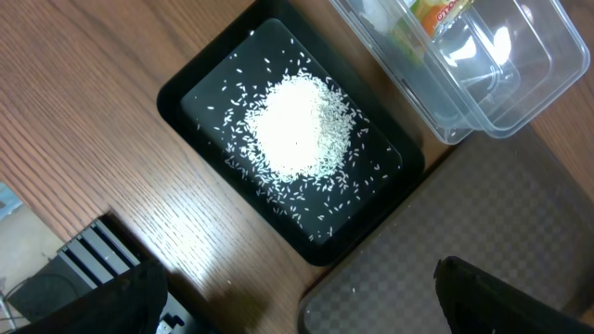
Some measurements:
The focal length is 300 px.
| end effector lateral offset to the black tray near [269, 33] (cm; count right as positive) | -3.7 |
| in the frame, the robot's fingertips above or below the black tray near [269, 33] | below |
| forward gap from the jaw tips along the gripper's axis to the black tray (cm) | 32.6 |
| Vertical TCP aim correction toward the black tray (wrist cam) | up |
